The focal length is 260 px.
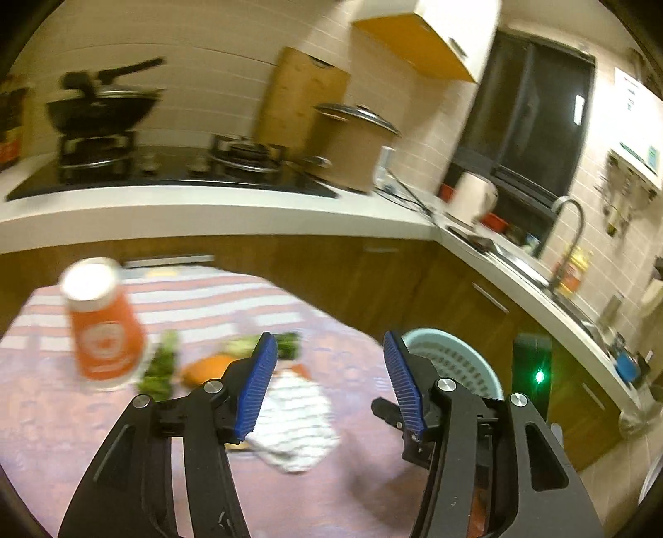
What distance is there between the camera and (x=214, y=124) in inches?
27.38

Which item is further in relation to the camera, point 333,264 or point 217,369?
point 333,264

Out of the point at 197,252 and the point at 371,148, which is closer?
the point at 197,252

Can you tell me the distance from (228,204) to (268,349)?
0.295m

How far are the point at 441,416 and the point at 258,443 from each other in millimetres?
178

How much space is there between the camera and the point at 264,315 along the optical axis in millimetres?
328

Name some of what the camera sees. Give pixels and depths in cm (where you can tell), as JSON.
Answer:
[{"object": "white checked wrapper", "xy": [294, 422], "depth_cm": 20.1}, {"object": "sink tap", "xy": [581, 225]}, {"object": "orange paper cup", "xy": [104, 327]}, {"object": "black pan", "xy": [100, 108]}, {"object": "kettle", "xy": [473, 199], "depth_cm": 92.6}, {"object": "lidded pot", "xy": [356, 145], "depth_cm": 61.7}]

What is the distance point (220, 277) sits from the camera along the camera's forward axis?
0.349 meters

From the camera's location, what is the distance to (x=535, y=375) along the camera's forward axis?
4.19 inches

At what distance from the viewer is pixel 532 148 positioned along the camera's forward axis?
0.888 metres

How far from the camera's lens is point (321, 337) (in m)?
0.340

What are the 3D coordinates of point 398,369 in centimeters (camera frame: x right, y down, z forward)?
(2.6, 3.7, 9.2)

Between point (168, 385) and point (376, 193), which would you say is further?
point (376, 193)

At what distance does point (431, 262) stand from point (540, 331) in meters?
0.420

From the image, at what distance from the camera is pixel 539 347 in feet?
0.361

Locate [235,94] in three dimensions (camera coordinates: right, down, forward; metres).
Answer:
(-0.327, -0.615, 0.667)

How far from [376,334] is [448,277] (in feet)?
1.195

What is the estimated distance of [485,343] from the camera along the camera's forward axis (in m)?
0.660
